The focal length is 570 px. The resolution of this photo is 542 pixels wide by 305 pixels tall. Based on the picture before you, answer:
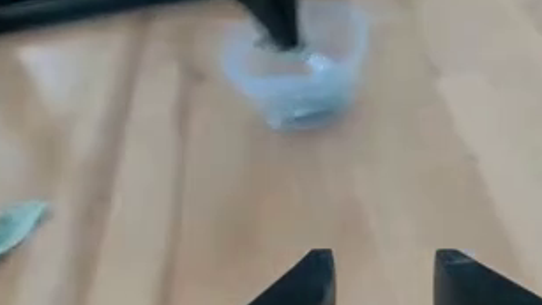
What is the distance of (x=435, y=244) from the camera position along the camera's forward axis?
0.301m

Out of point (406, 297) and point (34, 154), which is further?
point (34, 154)

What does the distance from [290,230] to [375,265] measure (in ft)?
0.184

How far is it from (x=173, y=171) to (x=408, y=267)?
0.174m

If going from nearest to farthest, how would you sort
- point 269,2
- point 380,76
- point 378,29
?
point 269,2
point 380,76
point 378,29

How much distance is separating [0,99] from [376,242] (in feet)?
1.180

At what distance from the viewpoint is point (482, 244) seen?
0.295 m

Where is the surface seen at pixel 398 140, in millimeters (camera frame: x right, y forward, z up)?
(84, 371, 8)

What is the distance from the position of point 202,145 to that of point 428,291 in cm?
19.4

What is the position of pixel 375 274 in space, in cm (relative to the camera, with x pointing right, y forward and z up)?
(5.5, 29.4, -6.4)

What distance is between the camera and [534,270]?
0.904 ft

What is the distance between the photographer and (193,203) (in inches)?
14.29

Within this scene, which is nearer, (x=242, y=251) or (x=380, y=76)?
(x=242, y=251)

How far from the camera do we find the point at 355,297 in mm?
286

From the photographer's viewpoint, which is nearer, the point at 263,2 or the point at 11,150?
the point at 263,2

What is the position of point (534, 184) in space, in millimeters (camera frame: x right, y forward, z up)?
(154, 319, -19)

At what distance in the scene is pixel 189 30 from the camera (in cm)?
54.3

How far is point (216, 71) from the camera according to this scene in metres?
0.480

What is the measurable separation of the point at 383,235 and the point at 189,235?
114mm

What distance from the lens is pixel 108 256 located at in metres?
0.342

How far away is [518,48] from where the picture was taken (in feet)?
1.396

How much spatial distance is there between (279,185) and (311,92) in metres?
0.065

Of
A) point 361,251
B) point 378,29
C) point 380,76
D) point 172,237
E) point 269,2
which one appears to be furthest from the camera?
point 378,29
